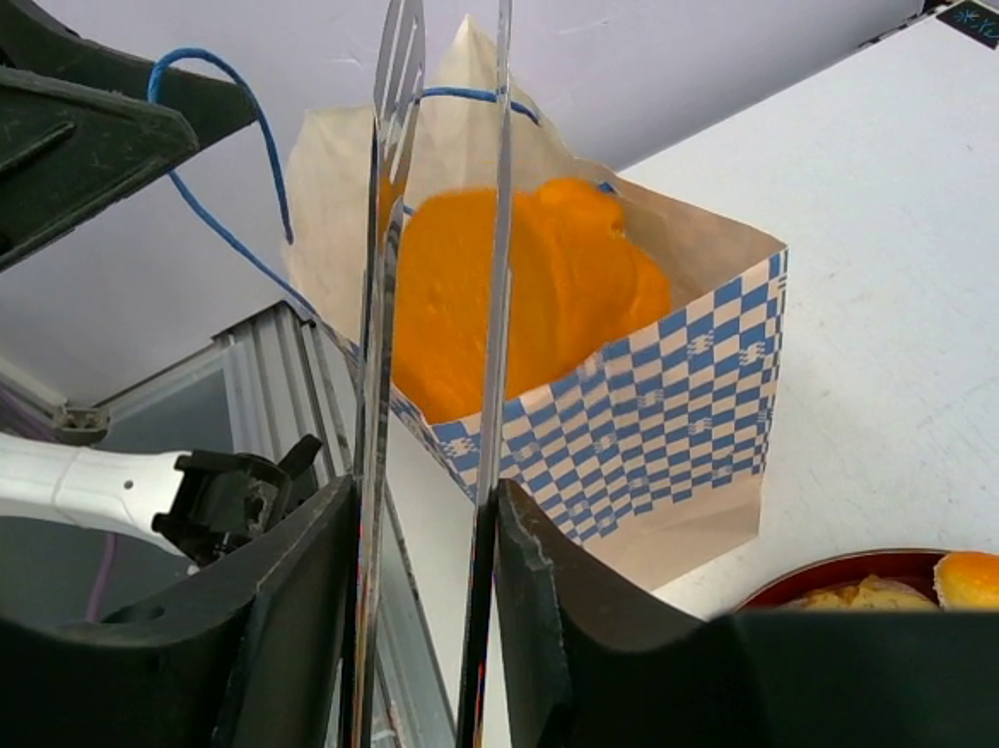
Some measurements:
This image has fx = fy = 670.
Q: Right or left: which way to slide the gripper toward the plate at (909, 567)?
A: Right
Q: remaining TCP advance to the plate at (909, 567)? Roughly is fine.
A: 10 cm
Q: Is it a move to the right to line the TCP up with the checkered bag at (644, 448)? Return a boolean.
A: True
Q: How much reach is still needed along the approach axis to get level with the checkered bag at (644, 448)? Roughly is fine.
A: 11 cm
